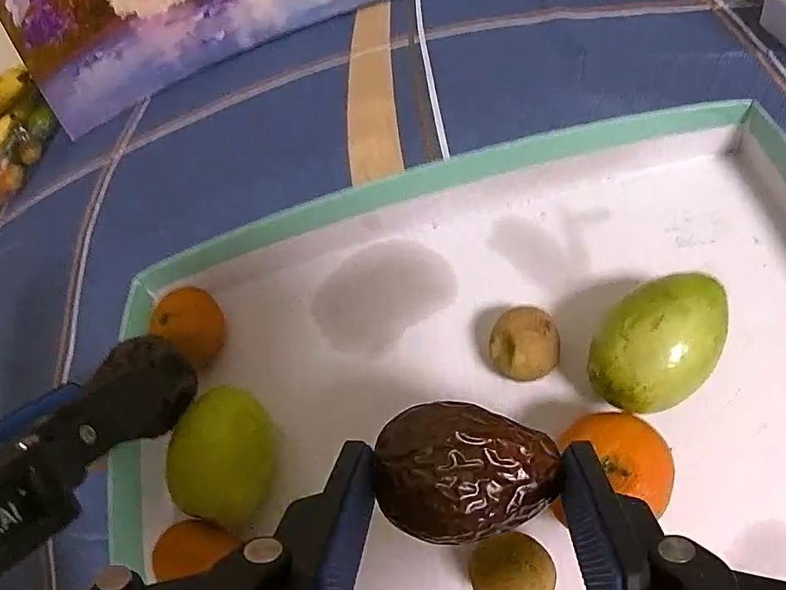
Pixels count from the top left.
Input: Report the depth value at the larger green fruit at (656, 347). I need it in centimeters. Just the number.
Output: 13.6
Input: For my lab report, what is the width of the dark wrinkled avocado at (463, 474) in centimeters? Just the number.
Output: 4.1
